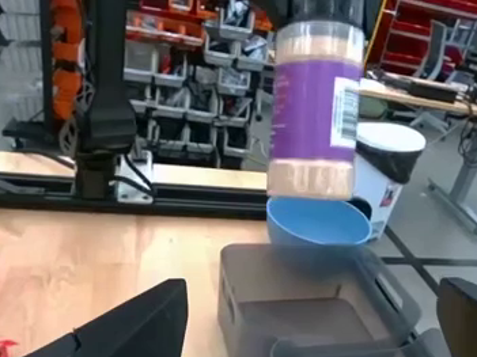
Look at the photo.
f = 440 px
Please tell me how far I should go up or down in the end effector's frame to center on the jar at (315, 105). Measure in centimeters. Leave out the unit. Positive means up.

3.2

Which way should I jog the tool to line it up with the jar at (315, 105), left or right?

right

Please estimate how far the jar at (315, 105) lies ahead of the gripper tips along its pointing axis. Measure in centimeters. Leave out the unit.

12.7

